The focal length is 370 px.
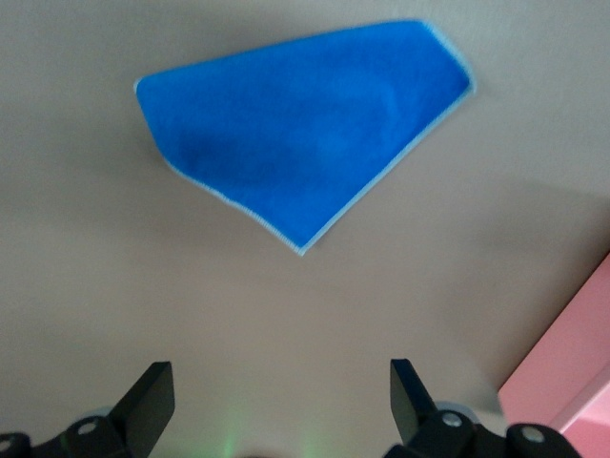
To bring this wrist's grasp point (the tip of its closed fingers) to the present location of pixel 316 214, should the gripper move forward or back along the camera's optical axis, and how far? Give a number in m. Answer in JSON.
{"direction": "forward", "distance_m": 0.221}

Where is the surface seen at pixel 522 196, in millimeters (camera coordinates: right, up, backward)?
(213, 34, -362)

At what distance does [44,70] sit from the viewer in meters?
0.337

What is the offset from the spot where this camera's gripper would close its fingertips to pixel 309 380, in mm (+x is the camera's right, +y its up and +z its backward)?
(14, -149, -350)

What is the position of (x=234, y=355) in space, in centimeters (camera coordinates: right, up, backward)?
(-9.8, -17.0, -50.1)

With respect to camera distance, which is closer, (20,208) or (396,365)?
(396,365)

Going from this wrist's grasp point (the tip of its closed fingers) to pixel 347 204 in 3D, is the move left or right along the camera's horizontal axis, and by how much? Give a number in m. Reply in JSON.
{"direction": "right", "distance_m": 0.052}

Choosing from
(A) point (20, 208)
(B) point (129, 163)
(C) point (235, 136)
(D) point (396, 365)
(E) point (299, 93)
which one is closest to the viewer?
(D) point (396, 365)

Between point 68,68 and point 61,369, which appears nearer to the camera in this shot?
point 68,68

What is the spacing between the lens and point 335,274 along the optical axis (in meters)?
0.424

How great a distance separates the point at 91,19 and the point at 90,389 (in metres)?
0.516

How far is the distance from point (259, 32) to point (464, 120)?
0.196 metres

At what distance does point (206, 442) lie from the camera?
60.7 centimetres

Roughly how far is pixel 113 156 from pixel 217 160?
11.1cm

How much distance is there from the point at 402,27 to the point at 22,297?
547 millimetres

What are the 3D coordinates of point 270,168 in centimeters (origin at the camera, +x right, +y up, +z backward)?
(-3.6, 6.1, -36.4)

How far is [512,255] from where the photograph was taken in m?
0.395

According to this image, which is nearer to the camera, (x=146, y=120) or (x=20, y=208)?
(x=146, y=120)

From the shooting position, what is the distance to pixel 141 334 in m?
0.495

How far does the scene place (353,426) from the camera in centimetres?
55.8

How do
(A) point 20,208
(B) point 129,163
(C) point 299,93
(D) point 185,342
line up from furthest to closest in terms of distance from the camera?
(D) point 185,342
(A) point 20,208
(B) point 129,163
(C) point 299,93

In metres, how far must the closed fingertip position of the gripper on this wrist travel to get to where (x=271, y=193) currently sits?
0.236

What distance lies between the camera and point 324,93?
0.326m

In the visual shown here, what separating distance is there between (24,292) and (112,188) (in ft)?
0.719

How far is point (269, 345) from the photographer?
0.487m

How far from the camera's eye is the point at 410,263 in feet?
1.345

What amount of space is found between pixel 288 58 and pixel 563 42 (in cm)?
22.6
